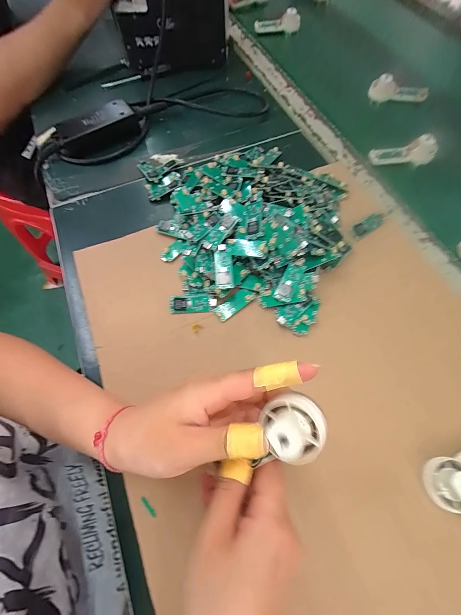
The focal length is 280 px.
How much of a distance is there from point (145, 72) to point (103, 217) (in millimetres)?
302

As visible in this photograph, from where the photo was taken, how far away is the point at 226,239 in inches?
12.49

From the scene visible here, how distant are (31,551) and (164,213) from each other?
355mm

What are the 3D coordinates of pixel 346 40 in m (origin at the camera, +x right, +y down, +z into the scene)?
(0.329, -0.752, 0.787)

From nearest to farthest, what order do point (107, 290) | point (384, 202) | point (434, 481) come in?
1. point (434, 481)
2. point (107, 290)
3. point (384, 202)

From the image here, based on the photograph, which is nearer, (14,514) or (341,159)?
(14,514)

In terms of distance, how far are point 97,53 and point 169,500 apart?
2.281 ft

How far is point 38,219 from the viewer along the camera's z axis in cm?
80.1

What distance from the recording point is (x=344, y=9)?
2.341 feet

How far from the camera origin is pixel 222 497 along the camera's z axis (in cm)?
17.3

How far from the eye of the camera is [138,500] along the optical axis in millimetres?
237

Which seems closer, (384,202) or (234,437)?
(234,437)

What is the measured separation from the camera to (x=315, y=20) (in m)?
0.69

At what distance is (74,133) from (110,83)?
15.6 cm

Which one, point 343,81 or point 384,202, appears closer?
point 384,202

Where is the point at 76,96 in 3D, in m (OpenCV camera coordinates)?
(-0.265, -0.363, 0.489)

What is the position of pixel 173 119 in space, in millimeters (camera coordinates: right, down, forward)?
(-92, -304, 455)

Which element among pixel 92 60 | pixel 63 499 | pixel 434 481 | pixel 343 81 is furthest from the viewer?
pixel 343 81

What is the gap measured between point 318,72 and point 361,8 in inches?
6.13

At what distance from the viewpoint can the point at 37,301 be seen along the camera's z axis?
1152 millimetres

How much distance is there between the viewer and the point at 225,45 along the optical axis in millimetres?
485

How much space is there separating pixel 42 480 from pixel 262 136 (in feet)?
1.66

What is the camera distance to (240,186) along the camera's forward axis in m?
0.34
